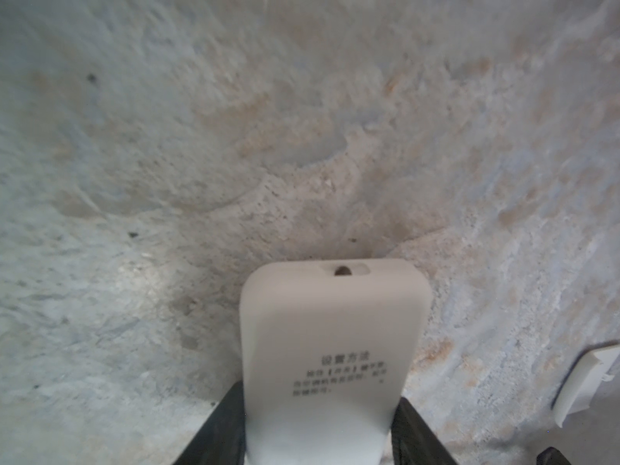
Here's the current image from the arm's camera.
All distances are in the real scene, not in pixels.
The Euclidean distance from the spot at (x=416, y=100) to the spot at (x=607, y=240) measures 0.114 m.
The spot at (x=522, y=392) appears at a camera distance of 0.140 m.
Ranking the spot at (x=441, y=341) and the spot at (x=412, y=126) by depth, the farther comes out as the spot at (x=441, y=341).
